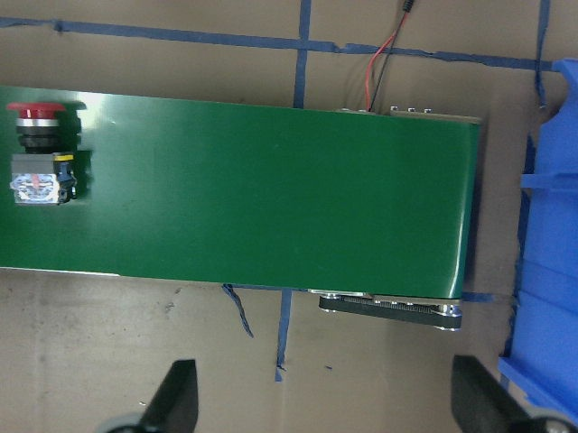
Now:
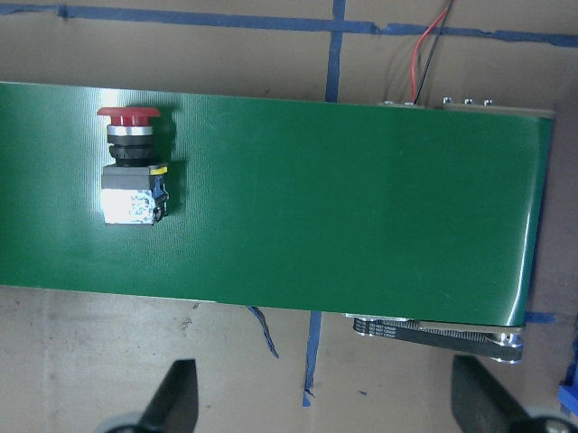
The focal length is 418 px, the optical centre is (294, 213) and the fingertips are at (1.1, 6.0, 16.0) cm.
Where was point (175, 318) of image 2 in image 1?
[159, 302]
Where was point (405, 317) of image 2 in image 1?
[361, 292]
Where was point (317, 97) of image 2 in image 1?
[284, 105]
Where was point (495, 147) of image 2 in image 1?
[433, 147]
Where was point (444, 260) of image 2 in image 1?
[393, 242]
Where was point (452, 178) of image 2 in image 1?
[396, 172]
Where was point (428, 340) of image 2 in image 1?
[384, 315]
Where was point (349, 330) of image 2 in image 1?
[315, 310]
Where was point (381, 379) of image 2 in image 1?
[345, 354]
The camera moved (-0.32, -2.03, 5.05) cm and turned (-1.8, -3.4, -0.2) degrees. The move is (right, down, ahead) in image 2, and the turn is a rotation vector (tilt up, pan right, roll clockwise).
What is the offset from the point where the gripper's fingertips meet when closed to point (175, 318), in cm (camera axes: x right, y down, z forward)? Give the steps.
Match in image 1: (159, 302)
Lens distortion: small
Corrected for the turn = (159, 302) rotated by (1.8, 3.4, 0.2) degrees = (186, 287)
Disparity in y = 287 - 318 = -31 px
Pixels from centre = 287 - 213 = 74 px
Depth = (focal length × move down - pixels from centre × move ahead) / disparity = (418 × (-2.03) - 74 × 5.05) / (-31) = (-848.54 - 373.7) / (-31) = -1222.24 / (-31) = 39.4 cm
Right of the camera = (x - centre x) × depth / focal length = (175 - 294) × 39.4 / 418 = -11.2 cm
Down from the camera = (y - centre y) × depth / focal length = (318 - 213) × 39.4 / 418 = 9.9 cm
From the fingertips = (right, down, depth) - fingertips = (-11.2, 9.9, 39.4) - (1.1, 6.0, 16.0) = (-12.3, 3.9, 23.4) cm
Is that point where the fingertips would close? no
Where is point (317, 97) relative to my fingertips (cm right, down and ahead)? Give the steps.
Match in image 1: (284, 105)
Lens distortion: small
Corrected for the turn = (284, 105) rotated by (1.8, 3.4, 0.2) degrees = (309, 91)
Disparity in x = 309 - 317 = -8 px, too small to triangulate
Depth by eye ≈ 35.8 cm
Right of the camera = (x - centre x) × depth / focal length = (317 - 294) × 35.8 / 418 = 2.0 cm
Down from the camera = (y - centre y) × depth / focal length = (97 - 213) × 35.8 / 418 = -9.9 cm
From the fingertips = (right, down, depth) - fingertips = (2.0, -9.9, 35.8) - (1.1, 6.0, 16.0) = (0.9, -15.9, 19.8) cm
Is that point where the fingertips would close? no
